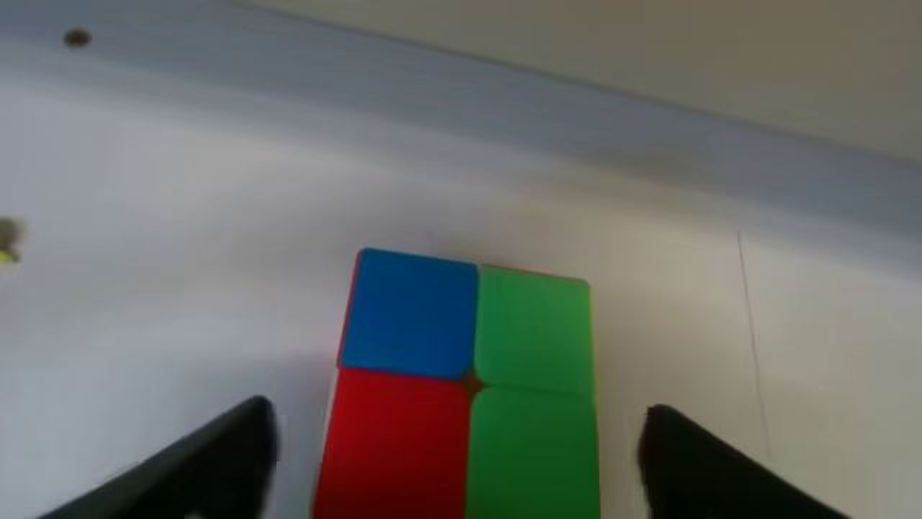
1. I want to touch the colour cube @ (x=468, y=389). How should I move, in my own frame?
Move the gripper 0 cm to the right, 1 cm up and 1 cm back.
